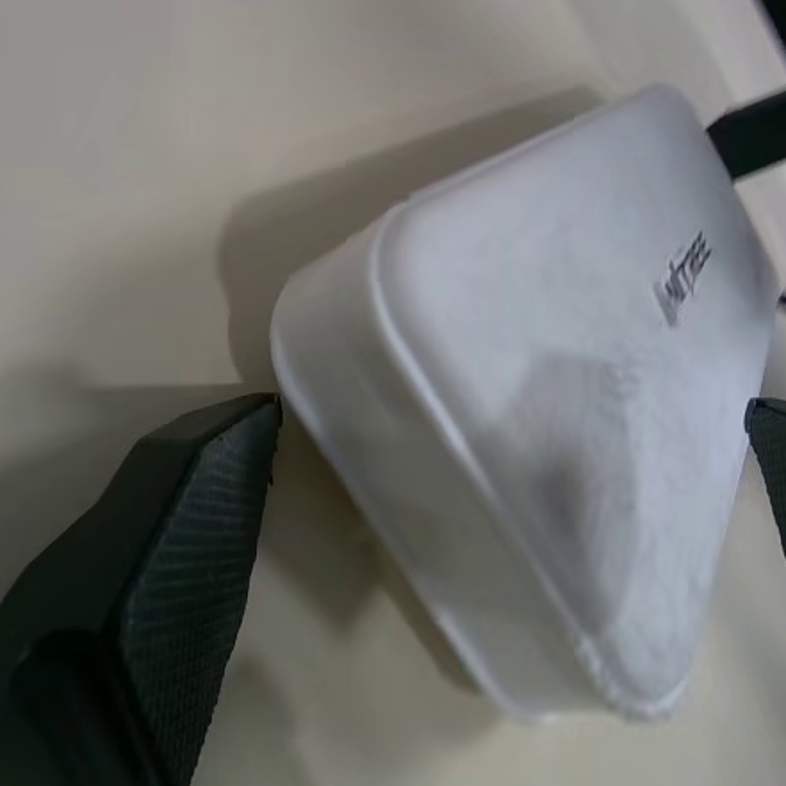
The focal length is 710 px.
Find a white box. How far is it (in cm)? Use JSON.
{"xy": [521, 366], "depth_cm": 9.3}
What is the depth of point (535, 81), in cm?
21.2
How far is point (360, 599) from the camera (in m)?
0.102
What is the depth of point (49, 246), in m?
0.088
